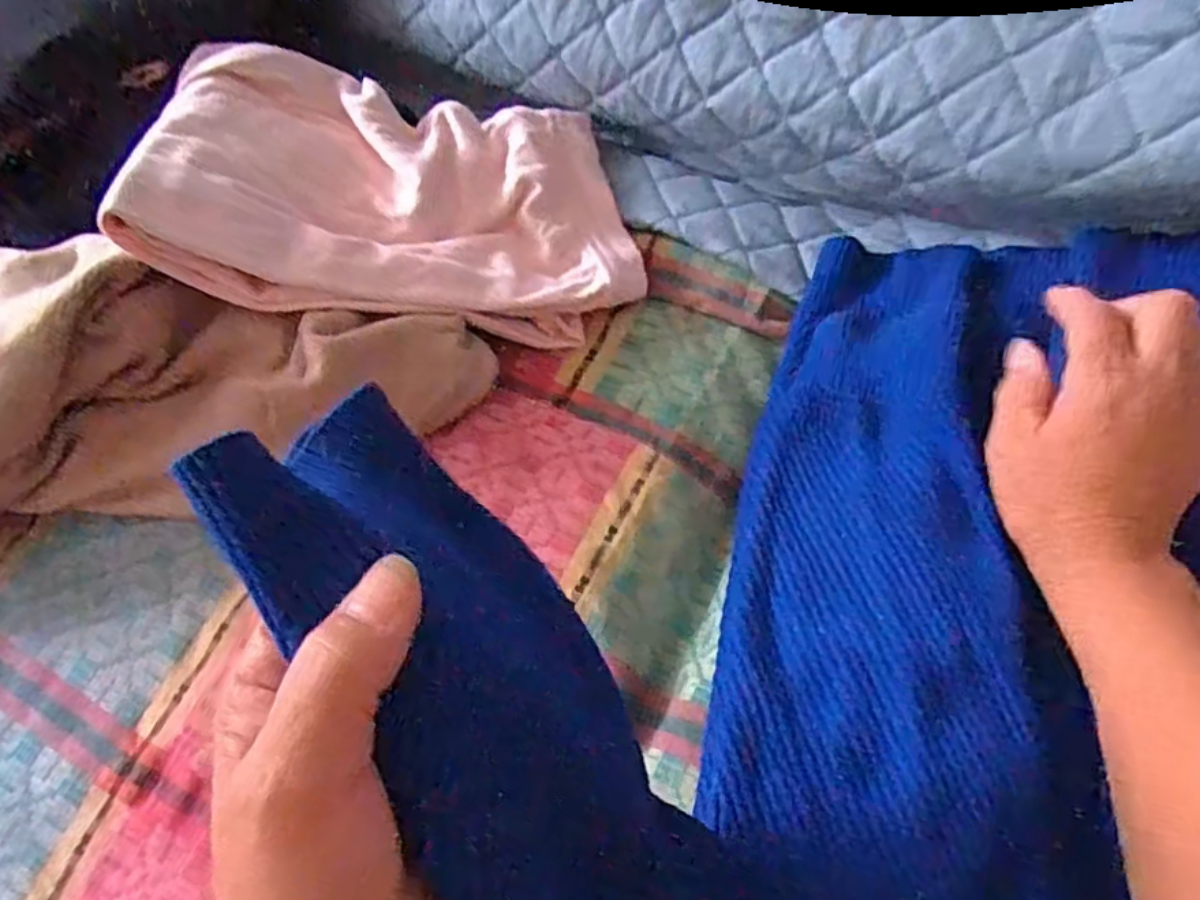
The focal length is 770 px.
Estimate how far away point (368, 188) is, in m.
0.465
